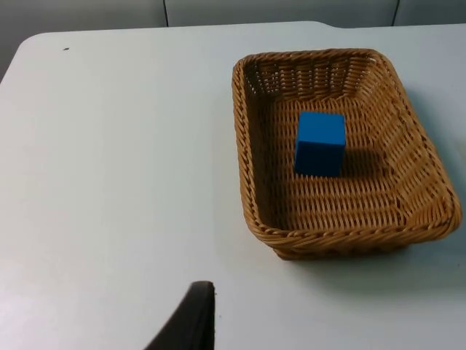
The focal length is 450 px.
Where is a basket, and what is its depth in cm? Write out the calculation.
Location: (244, 168)
Opposite edges: (239, 161), (430, 141)
Span in the image = √((430 − 239)² + (161 − 141)²) = 192 px
Real span ≈ 19.9 cm
Distance from the camera = focal length × real span ÷ span in the image = 450 × 19.9 ÷ 192 = 46.6 cm
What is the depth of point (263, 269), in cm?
45.0
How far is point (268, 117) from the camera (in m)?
0.59
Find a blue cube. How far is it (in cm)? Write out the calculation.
Location: (320, 143)
Opposite edges: (318, 175), (322, 112)
Span in the image = √((322 − 318)² + (175 − 112)²) = 63 px
Real span ≈ 7.2 cm
Distance from the camera = focal length × real span ÷ span in the image = 450 × 7.2 ÷ 63 = 51.4 cm
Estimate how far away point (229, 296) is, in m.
0.43
